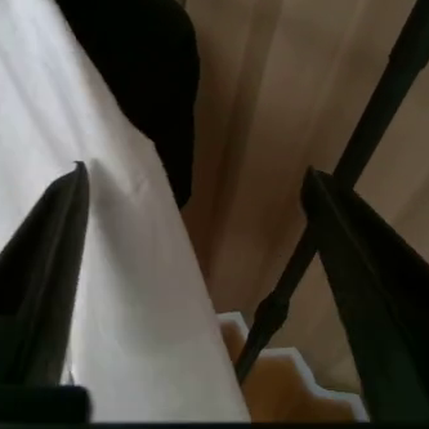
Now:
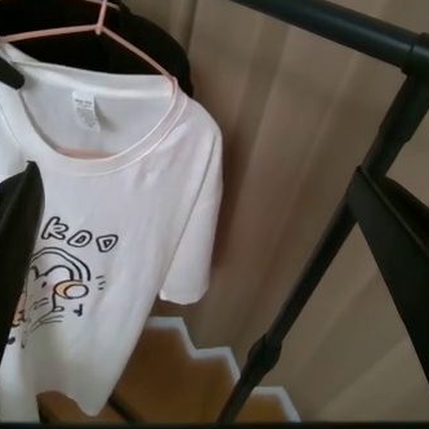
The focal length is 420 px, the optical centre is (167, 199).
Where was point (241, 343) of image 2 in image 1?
[252, 306]
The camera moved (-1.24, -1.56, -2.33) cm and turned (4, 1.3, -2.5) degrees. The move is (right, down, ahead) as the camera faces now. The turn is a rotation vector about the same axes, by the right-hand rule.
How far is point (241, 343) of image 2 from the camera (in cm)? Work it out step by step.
Same point in image 1: (252, 306)
Lens distortion: small
Without the rotation = (252, 306) rotated by (-4, -1.3, 2.5) degrees = (238, 341)
Disparity in x = 238 − 241 = -3 px, too small to triangulate
Depth ≈ 121.7 cm
